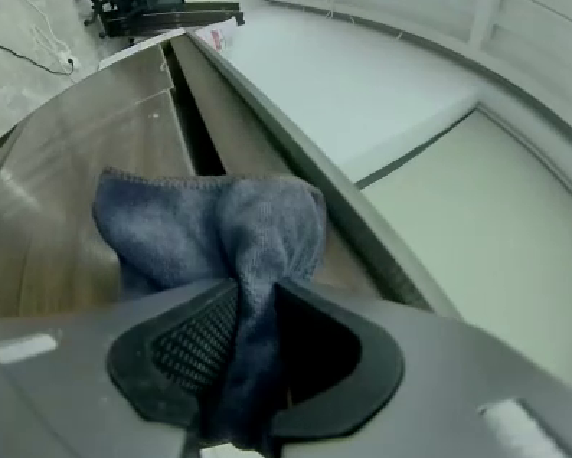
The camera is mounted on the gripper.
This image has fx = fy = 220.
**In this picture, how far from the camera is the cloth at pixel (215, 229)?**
113 millimeters

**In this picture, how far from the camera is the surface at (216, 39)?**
1280 millimeters

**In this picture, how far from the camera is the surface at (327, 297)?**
93 millimeters

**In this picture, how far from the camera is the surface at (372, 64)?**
1181 millimeters

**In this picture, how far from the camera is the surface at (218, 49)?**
1360 millimeters

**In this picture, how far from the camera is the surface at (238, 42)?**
1595 millimeters

